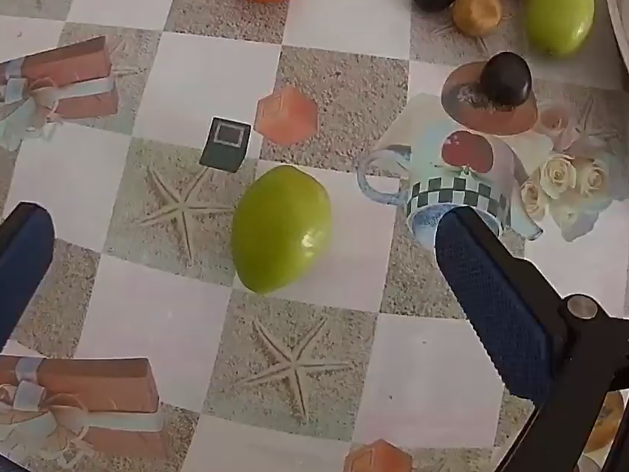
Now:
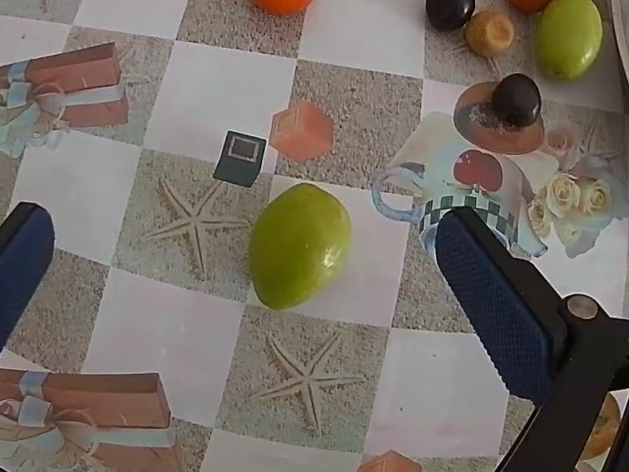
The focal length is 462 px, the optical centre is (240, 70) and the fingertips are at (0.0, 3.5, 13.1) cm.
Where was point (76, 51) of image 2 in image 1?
[69, 46]
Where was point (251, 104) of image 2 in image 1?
[235, 90]
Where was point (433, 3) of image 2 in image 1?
out of view
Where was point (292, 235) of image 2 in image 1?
[273, 218]
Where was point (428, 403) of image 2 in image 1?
[418, 391]
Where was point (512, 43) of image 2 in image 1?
[500, 21]
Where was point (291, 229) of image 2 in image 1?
[272, 211]
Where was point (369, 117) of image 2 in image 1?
[354, 100]
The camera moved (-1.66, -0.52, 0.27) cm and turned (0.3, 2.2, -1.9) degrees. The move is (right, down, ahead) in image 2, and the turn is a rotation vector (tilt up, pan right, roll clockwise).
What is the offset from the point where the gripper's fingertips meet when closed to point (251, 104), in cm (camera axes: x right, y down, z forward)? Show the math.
In image 1: (235, 90)
Lens distortion: small
Corrected for the turn = (235, 90) rotated by (-0.3, -2.2, 1.9) degrees = (217, 92)
Parallax in x = 217 − 251 = -34 px
Pixels from centre = 217 − 240 = -23 px
Depth = (focal length × move right − pixels from centre × move ahead) / parallax = (462 × (-1.66) − (-23) × 0.27) / (-34) = (-766.92 − (-6.21)) / (-34) = -760.71 / (-34) = 22.4 cm
Right of the camera = (x − centre x) × depth / focal length = (251 − 240) × 22.4 / 462 = 0.5 cm
Down from the camera = (y − centre y) × depth / focal length = (104 − 70) × 22.4 / 462 = 1.6 cm
From the fingertips = (right, down, depth) − fingertips = (0.5, 1.6, 22.4) − (0.0, 3.5, 13.1) = (0.5, -1.9, 9.3) cm
Between the fingers? no
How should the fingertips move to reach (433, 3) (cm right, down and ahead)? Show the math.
In image 1: out of view, so can't triangulate
Estimated depth ≈ 22.1 cm
Right of the camera ≈ 9.9 cm
Down from the camera ≈ -3.5 cm
From the fingertips = (right, down, depth) − fingertips = (9.9, -3.5, 22.1) − (0.0, 3.5, 13.1) = (9.9, -7.0, 9.0) cm
Between the fingers? no
